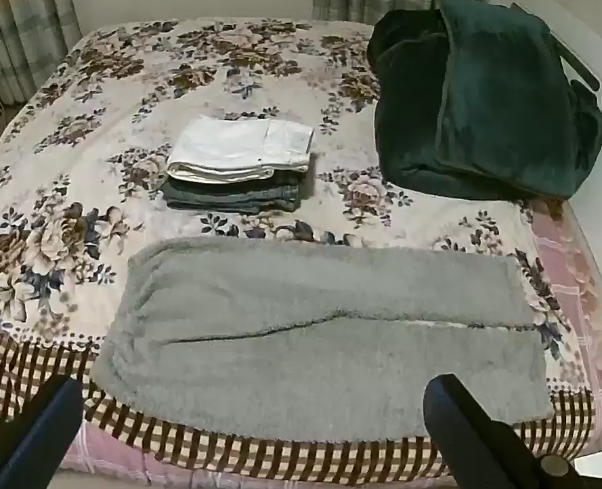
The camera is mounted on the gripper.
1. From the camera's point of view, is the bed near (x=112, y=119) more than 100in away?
no
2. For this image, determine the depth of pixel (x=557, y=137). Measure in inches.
36.8
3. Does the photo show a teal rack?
no
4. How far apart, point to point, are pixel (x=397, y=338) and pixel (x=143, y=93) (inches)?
44.0
